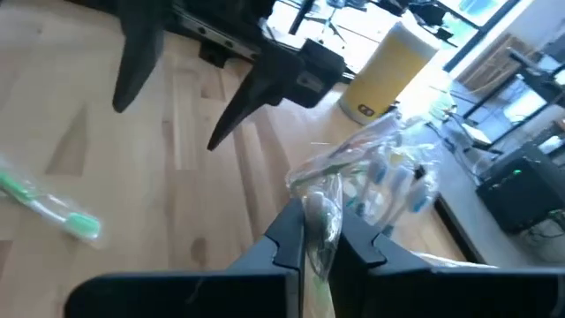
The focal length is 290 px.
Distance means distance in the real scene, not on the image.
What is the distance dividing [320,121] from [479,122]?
12.049 ft

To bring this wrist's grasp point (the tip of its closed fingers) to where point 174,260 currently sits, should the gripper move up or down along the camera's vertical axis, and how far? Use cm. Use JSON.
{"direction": "down", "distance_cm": 8.1}

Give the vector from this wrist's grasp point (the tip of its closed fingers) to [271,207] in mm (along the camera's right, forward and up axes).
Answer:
(-33, 274, -46)

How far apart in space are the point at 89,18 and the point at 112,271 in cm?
42.2

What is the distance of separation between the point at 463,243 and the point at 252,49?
518mm

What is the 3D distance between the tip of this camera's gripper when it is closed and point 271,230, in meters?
0.04

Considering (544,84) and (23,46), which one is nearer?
(23,46)

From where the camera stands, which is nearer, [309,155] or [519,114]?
[309,155]

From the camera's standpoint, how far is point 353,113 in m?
0.64

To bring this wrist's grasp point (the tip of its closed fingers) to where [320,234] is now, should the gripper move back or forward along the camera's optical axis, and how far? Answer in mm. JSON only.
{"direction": "back", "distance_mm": 20}

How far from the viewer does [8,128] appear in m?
0.29

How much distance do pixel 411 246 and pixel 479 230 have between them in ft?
7.28

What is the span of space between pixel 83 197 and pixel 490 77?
518.4 cm

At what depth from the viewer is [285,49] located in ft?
0.61

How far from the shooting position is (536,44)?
12.633 feet

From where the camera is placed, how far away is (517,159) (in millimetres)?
2436

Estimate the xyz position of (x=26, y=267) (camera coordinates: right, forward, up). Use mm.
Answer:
(-207, 224, -86)

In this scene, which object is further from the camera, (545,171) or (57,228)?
(545,171)

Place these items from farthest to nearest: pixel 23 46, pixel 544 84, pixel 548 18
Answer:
1. pixel 548 18
2. pixel 544 84
3. pixel 23 46

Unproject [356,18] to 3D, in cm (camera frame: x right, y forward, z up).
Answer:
(76.1, 320.7, 157.2)

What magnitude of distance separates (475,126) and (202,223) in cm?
388.9

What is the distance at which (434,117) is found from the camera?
10.988 feet

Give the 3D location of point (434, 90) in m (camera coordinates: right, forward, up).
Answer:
(1.901, 3.705, 0.886)

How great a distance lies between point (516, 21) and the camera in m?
3.85

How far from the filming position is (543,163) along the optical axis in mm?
2310

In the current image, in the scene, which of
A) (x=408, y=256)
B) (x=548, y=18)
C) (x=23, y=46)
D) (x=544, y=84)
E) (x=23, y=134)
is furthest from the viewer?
(x=548, y=18)

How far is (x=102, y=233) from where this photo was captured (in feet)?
0.87
